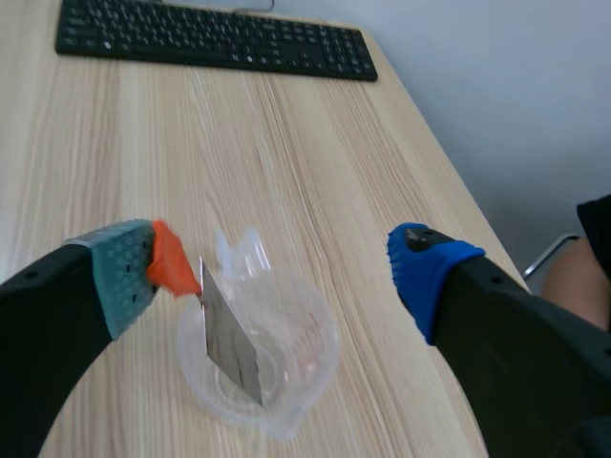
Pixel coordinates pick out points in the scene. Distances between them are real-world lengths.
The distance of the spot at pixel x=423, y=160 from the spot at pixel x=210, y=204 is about 275 mm.
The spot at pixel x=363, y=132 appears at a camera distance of 481 mm.
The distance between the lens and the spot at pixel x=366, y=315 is 335 mm.
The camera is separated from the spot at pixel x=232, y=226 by 353 mm.
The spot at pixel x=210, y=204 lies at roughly 361 mm from the camera.
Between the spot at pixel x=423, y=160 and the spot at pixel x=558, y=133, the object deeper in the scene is the spot at pixel x=558, y=133.
